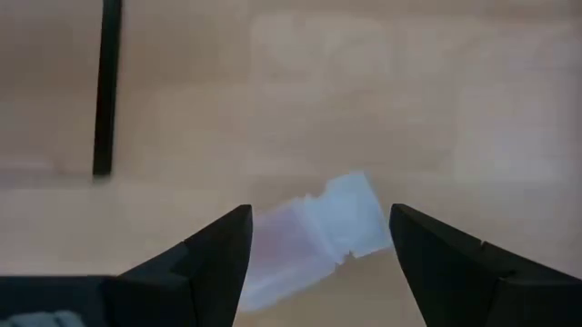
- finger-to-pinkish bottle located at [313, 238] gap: 0.029 m.
